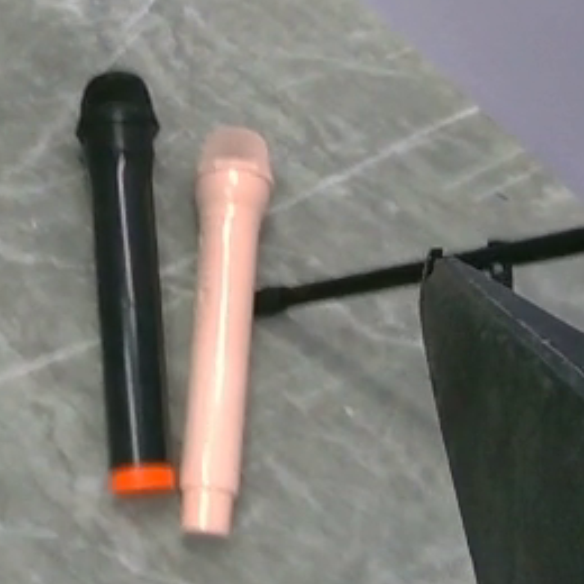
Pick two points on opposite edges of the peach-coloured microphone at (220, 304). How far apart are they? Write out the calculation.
True size ≈ 23.0 cm
Endpoints: (196, 533), (239, 129)
Size in the image = √((239 - 196)² + (533 - 129)²) = 406 px
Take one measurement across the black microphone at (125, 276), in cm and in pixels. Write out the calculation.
True size ≈ 23.9 cm
Endpoints: (115, 72), (136, 494)
Size in the image = √((136 - 115)² + (494 - 72)²) = 423 px
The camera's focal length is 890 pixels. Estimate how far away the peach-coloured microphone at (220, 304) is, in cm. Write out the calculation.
Depth = focal length × true size / size in the image = 890 × 23.0 / 406 = 50.4 cm
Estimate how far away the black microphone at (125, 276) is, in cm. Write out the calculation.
Depth = focal length × true size / size in the image = 890 × 23.9 / 423 = 50.3 cm
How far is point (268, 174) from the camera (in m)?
0.532
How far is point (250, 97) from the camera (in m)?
0.612
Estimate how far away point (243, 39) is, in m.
0.636
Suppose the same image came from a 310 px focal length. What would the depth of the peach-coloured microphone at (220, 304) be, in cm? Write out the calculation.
Depth = focal length × true size / size in the image = 310 × 23.0 / 406 = 17.6 cm
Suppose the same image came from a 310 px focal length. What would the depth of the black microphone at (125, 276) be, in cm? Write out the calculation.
Depth = focal length × true size / size in the image = 310 × 23.9 / 423 = 17.5 cm
